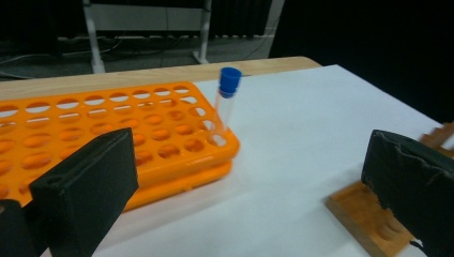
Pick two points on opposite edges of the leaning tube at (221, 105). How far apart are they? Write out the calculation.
True size ≈ 1.6 cm
Edges: (214, 104), (233, 108)
Apparent size = √((233 - 214)² + (108 - 104)²) = 19 px
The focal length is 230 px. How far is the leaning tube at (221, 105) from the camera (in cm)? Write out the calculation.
Distance from the camera = focal length × true size / apparent size = 230 × 1.6 / 19 = 19.4 cm
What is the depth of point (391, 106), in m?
0.444
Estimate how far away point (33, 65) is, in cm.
145.3
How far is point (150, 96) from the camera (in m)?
0.248
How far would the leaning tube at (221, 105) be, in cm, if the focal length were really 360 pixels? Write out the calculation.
Distance from the camera = focal length × true size / apparent size = 360 × 1.6 / 19 = 30.3 cm
